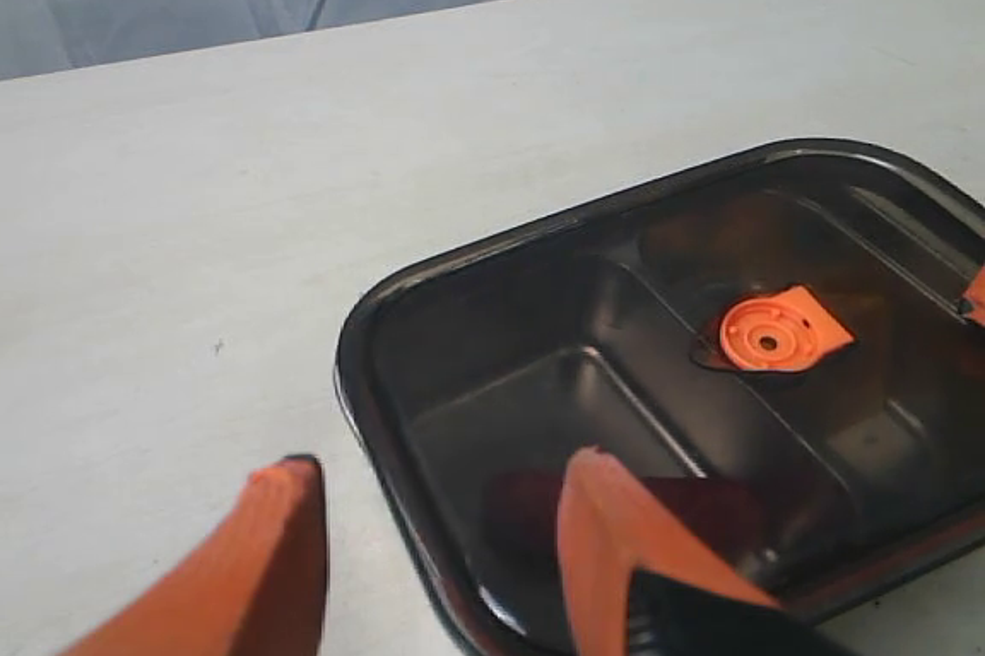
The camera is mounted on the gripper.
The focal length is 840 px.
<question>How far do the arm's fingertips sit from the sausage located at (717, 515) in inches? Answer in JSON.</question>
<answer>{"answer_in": 7.3}</answer>
